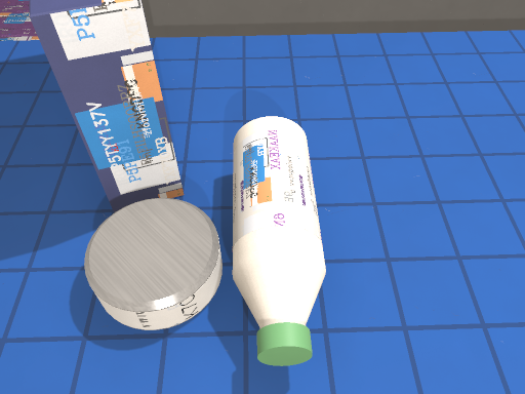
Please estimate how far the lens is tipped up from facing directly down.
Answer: about 40 degrees
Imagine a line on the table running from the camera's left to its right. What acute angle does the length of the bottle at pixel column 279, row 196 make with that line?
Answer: about 88 degrees
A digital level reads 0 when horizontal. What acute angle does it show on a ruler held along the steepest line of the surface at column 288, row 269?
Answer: about 27 degrees
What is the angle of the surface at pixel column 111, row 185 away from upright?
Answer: about 0 degrees
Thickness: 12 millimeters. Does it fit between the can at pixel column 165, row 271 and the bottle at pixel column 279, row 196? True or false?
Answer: false
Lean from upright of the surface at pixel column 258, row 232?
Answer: about 65 degrees
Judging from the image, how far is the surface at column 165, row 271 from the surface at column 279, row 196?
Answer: about 83 millimeters
